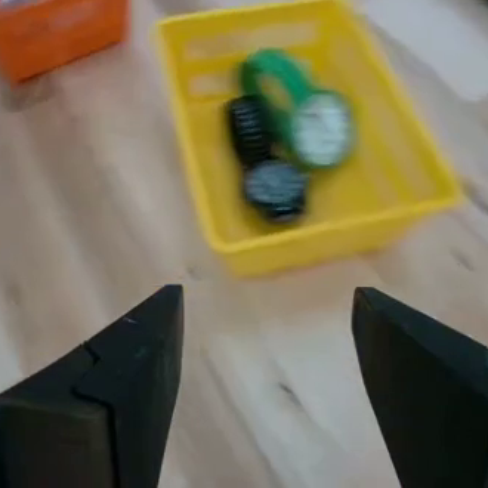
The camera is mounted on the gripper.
- If the yellow bin near column 392, row 185 were picked up and set down at the green watch, which way would it have moved across the image: left or right?
- Left
- Is the green watch slimmer than 2 centimetres? (yes/no)
- No
